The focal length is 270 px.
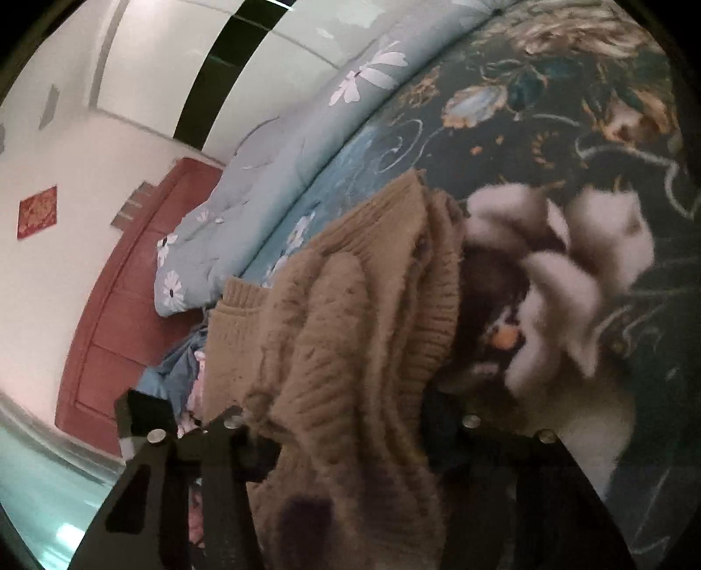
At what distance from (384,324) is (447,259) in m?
0.039

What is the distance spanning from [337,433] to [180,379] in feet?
2.276

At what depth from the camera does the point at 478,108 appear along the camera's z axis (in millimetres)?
155

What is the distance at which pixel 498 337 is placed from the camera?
0.314 feet

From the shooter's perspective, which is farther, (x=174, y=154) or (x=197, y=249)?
(x=174, y=154)

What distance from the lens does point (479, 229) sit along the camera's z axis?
12.4cm

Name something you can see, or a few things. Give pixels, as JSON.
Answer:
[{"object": "quilt", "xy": [272, 176]}]

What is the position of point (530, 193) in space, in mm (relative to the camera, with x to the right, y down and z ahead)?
(91, -51, 101)

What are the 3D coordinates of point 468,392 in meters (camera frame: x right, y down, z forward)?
(0.050, 0.040, 0.097)

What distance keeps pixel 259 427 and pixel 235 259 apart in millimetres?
658

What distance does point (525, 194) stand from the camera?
10.4 cm

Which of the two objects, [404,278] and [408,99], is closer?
[404,278]

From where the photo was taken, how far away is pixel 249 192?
849 millimetres

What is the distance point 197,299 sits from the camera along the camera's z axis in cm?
80.4

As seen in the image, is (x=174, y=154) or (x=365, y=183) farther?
(x=174, y=154)

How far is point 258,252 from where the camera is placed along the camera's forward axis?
624 mm

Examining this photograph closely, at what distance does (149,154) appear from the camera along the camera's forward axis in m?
1.311

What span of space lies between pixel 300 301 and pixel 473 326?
0.247 feet
